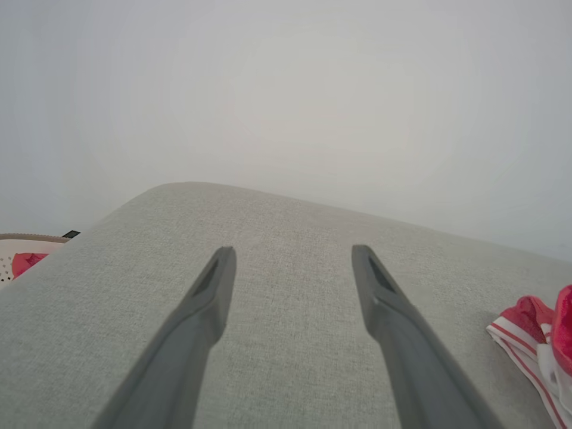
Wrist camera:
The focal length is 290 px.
The camera sees point column 346, row 379 at a depth of 0.218 metres.
The camera sees point column 158, row 56 at a depth of 0.592 metres.
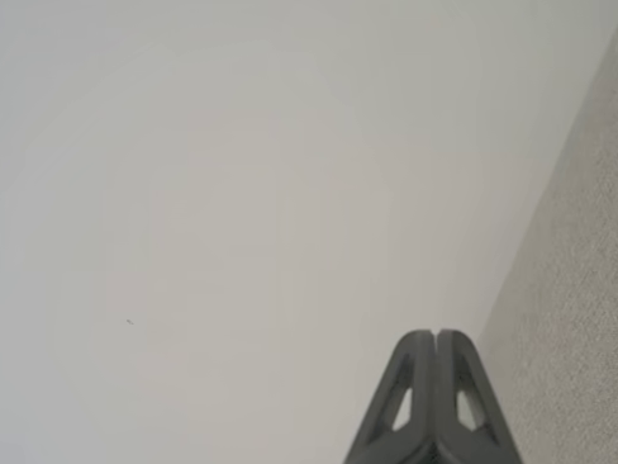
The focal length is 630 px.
The camera sees point column 170, row 202 at a depth of 0.589 metres.
The camera sees point column 599, row 421 at a depth of 0.231 metres.
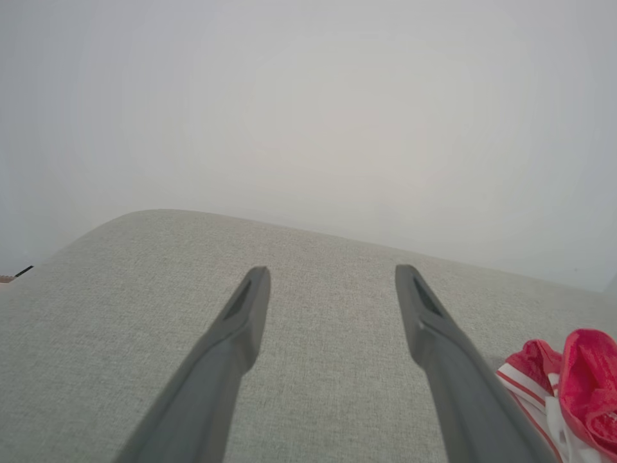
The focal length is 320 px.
The camera sees point column 592, row 114 at a depth of 0.507 metres.
The camera sees point column 517, row 253 at a depth of 0.660 metres.
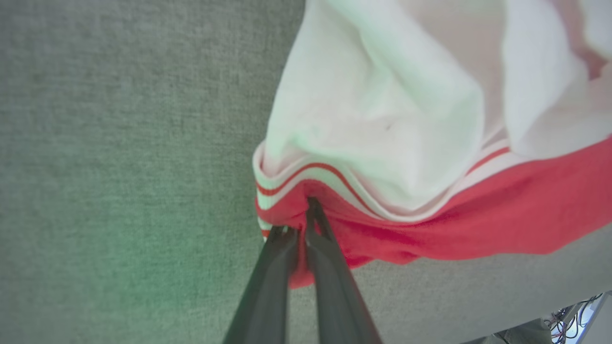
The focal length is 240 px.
The camera sees point column 154, row 85 at a depth of 0.066 metres.
The camera sees point column 435, row 269 at a depth of 0.126 metres.
